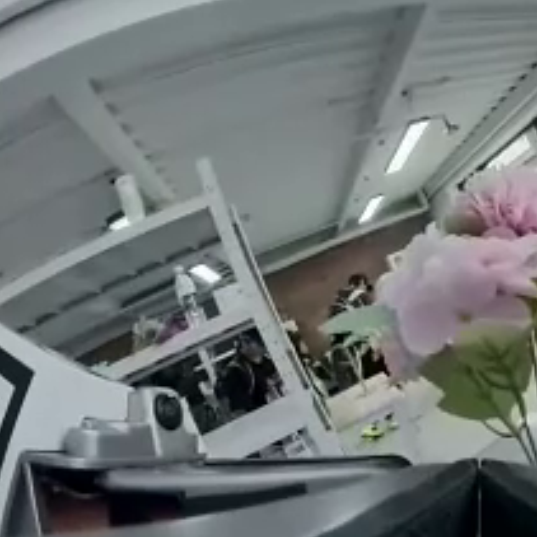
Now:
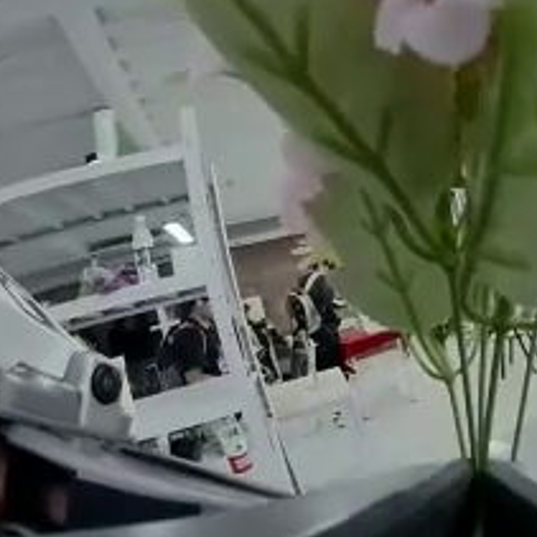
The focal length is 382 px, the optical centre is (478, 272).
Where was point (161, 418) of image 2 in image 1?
[235, 443]
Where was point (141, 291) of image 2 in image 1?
[192, 335]
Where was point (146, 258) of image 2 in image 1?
[192, 303]
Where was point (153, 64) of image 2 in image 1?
[154, 120]
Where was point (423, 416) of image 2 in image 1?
hidden
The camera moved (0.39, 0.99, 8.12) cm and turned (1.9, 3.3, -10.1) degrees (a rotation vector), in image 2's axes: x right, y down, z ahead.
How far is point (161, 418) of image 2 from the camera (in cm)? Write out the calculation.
In image 1: (235, 443)
Lens distortion: too large to triangulate
Estimated depth ≈ 103.0 cm
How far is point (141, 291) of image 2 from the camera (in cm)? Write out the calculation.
In image 1: (192, 335)
Lens distortion: too large to triangulate
Estimated depth ≈ 99.5 cm
